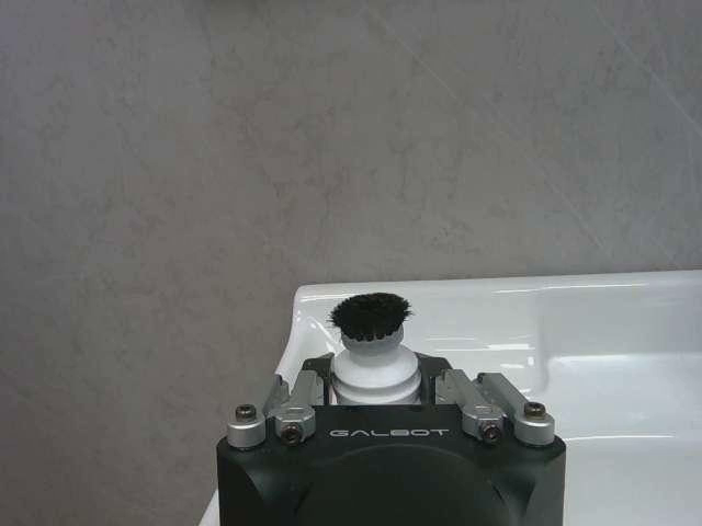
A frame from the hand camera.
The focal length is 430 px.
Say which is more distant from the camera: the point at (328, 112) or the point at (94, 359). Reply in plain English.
The point at (94, 359), I'd say.
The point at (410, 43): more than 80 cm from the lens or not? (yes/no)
no
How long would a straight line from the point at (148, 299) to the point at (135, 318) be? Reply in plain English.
It's about 3.0 cm.
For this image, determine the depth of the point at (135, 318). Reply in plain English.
I'd estimate 45.4 cm.
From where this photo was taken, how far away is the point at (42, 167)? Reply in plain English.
That's 40.3 cm.
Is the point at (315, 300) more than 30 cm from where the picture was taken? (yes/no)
yes
